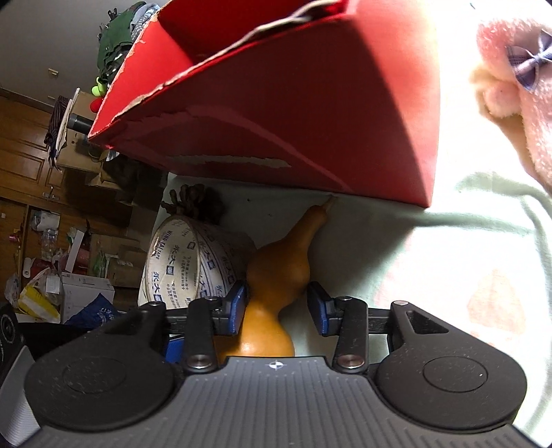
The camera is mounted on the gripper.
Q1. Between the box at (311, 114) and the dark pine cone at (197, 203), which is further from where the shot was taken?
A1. the dark pine cone

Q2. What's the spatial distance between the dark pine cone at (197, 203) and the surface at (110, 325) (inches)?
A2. roughly 6 inches

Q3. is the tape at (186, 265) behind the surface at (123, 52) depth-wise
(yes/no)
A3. no

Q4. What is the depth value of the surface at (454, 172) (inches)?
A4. roughly 4 inches

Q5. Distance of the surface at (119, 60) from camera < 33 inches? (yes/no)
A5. yes

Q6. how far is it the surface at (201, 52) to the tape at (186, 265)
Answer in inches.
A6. roughly 10 inches

